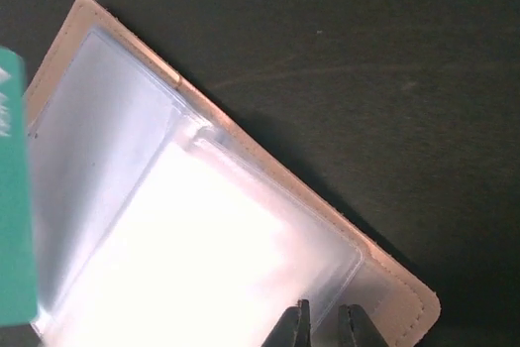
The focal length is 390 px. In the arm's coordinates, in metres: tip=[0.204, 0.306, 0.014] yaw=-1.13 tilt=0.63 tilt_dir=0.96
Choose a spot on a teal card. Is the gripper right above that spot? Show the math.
Teal card: at (18, 282)
Going straight down, the gripper lands at: (329, 323)
Offset right in the image ~ -0.098 m
Offset up in the image ~ 0.009 m
Image right, in the arm's axes = (cos(yaw), sin(yaw)) = (cos(-1.13), sin(-1.13)) = (0.427, -0.904)
Image up, in the arm's axes = (-sin(yaw), cos(yaw)) = (0.904, 0.427)
Move = offset right * image right + offset up * image up = -0.098 * (0.427, -0.904) + 0.009 * (0.904, 0.427) = (-0.034, 0.092) m
Target = tip + move = (0.204, 0.306) + (-0.034, 0.092) = (0.170, 0.398) m
Distance to move = sqrt((-0.034)**2 + 0.092**2) = 0.098 m
Lined up (within 0.02 m)? 0.098 >= 0.02, so no
